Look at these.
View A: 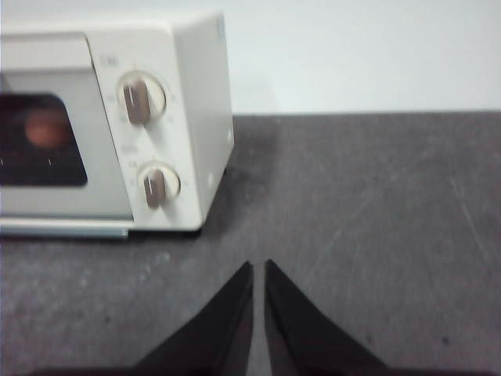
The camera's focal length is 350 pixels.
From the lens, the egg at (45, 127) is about 293 millimetres away.
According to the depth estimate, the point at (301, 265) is 321 millimetres from the camera.
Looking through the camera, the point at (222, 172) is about 405 millimetres away.
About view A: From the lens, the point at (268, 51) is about 666 millimetres away.
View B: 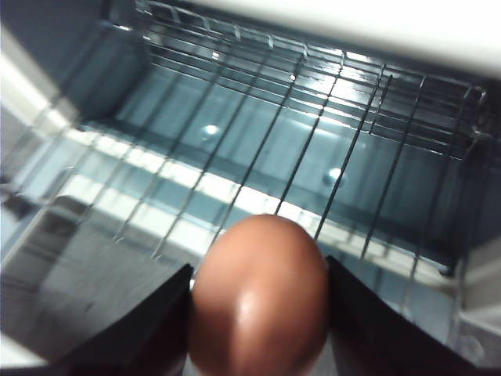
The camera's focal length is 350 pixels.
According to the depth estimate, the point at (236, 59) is 294 millimetres from the camera.
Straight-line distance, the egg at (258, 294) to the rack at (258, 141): 184 millimetres.
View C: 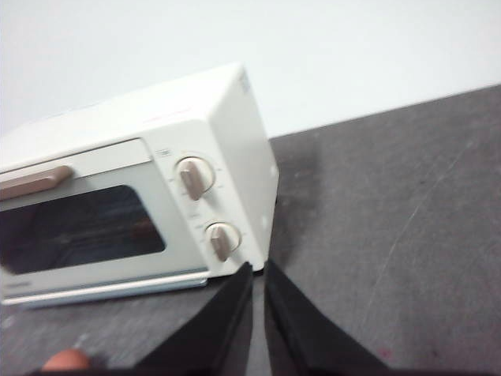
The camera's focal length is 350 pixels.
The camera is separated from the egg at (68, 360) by 337 millimetres.
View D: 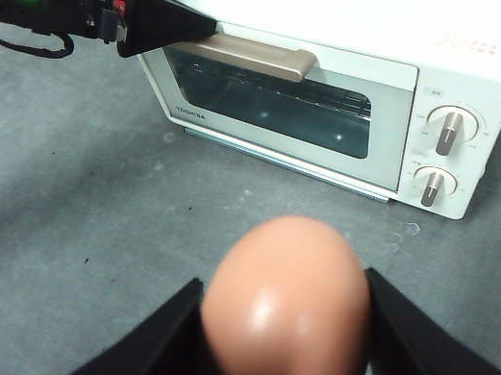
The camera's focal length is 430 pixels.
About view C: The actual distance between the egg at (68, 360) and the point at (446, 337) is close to 334 millimetres.
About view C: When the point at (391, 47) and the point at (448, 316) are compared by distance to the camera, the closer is the point at (448, 316).
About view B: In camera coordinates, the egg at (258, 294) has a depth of 93 millimetres.
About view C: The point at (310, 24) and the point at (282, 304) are 656 millimetres apart.
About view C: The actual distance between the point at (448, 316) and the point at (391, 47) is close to 517 millimetres.
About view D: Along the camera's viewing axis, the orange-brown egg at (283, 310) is 86 millimetres out.
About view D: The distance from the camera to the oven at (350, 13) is 335 millimetres.
